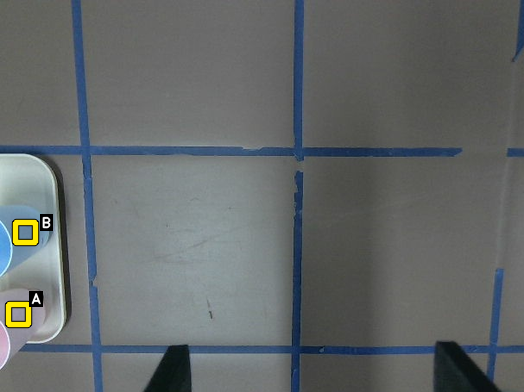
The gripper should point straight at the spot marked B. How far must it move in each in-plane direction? Slide 10.8 in left and 0.1 in up.
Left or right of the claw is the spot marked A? Should be left.
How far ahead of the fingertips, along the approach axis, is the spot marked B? I'd say 9.8 in.
